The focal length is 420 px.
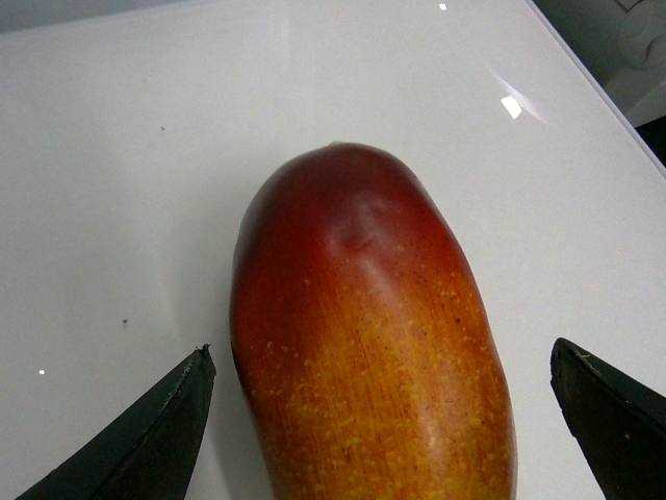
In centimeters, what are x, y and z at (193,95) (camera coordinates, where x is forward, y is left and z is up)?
(17.4, 6.4, 6.9)

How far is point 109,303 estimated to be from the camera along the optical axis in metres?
0.141

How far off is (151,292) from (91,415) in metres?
0.042

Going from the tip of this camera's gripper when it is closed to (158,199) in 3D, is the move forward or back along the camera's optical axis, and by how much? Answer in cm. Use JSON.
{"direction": "forward", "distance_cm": 5.6}

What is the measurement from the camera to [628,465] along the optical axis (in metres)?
0.075

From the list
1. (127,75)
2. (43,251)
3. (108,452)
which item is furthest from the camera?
(127,75)

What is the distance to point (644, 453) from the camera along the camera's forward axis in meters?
0.071

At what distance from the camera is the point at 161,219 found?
154 mm

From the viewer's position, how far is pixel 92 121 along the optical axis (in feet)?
0.534

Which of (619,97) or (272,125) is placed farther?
(619,97)

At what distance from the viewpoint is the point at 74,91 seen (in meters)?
0.165

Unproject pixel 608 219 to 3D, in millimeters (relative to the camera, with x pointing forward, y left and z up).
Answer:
(190, -121, 19)

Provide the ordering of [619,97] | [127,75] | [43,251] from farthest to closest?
[619,97] > [127,75] > [43,251]

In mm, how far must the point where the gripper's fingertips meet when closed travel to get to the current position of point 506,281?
87

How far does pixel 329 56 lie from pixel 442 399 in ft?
0.551

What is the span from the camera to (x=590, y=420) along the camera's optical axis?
84mm

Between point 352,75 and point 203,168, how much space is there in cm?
8.1

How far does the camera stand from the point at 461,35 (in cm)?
21.2

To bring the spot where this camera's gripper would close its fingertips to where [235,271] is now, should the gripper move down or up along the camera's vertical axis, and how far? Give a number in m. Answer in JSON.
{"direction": "up", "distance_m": 0.020}

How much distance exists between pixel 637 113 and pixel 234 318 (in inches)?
10.65

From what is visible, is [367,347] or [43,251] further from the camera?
[43,251]

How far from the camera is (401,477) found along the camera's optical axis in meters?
0.074

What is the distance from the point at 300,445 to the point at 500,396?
4.2cm

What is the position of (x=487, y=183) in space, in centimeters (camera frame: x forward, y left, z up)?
(18.3, -6.3, 3.3)

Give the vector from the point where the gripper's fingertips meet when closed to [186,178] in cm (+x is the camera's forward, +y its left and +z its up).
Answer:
(6.1, 7.0, 5.4)

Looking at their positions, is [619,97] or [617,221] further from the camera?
[619,97]

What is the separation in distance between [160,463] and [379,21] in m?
0.209
